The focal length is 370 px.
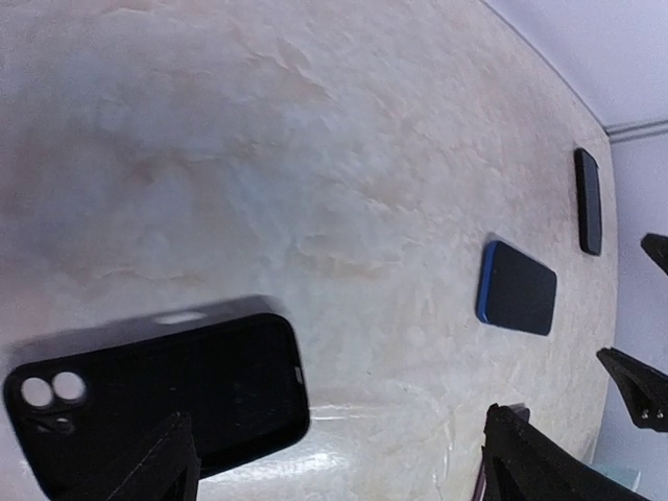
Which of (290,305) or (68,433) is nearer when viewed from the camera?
(68,433)

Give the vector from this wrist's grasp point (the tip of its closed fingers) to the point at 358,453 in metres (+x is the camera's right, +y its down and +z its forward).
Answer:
(0.014, 0.083, 0.124)

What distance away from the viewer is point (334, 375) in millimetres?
212

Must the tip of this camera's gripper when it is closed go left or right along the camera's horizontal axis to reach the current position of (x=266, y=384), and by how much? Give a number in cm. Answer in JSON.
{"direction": "left", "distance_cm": 3.8}

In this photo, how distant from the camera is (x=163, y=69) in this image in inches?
6.48

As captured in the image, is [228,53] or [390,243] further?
[390,243]

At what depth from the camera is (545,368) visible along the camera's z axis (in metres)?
0.360

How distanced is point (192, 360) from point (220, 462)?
0.059m

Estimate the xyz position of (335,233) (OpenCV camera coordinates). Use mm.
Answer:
(0, -11, 217)

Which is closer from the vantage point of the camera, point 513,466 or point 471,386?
point 513,466

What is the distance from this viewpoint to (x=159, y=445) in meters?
0.074

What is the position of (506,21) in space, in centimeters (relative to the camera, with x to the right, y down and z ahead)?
(23.8, -31.9, 40.4)

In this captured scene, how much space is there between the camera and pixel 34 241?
130 millimetres

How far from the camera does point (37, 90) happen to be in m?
0.128

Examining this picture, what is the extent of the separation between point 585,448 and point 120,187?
720 millimetres

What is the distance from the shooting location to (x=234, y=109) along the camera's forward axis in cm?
18.6

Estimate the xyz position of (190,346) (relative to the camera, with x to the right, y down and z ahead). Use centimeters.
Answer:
(-7.0, 4.6, 16.5)

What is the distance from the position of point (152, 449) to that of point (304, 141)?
0.178 meters

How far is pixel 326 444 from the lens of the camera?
0.206m

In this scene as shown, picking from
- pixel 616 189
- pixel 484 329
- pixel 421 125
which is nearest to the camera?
pixel 421 125

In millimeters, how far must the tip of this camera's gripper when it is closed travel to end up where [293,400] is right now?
107

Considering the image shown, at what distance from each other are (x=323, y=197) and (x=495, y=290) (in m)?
0.170

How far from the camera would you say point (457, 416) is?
0.894ft

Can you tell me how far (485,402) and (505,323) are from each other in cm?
7.4

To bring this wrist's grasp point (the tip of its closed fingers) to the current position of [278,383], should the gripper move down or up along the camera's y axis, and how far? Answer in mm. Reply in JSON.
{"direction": "down", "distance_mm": 20}

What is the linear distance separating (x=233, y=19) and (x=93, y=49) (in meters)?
0.085

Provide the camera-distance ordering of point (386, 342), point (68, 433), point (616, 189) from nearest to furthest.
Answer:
point (68, 433) < point (386, 342) < point (616, 189)
